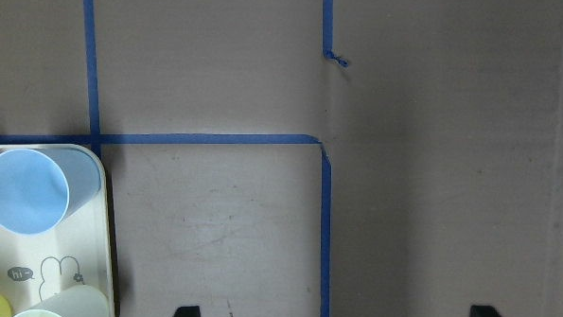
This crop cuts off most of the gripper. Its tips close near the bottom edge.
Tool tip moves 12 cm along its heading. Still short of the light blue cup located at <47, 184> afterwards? yep
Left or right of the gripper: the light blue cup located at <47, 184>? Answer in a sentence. The side of the gripper that the light blue cup located at <47, 184> is on is the left.
